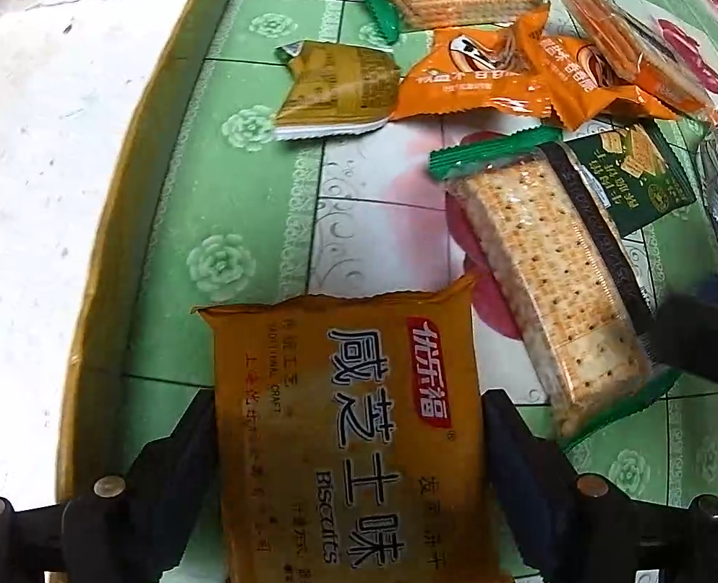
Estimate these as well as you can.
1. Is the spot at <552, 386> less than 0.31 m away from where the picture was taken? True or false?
True
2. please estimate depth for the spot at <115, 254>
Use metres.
0.105 m
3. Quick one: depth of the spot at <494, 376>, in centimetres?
13.5 cm
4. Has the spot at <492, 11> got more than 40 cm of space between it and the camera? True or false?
False
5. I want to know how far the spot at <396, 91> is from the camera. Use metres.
0.148 m
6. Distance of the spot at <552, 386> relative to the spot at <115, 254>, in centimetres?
13.3 cm
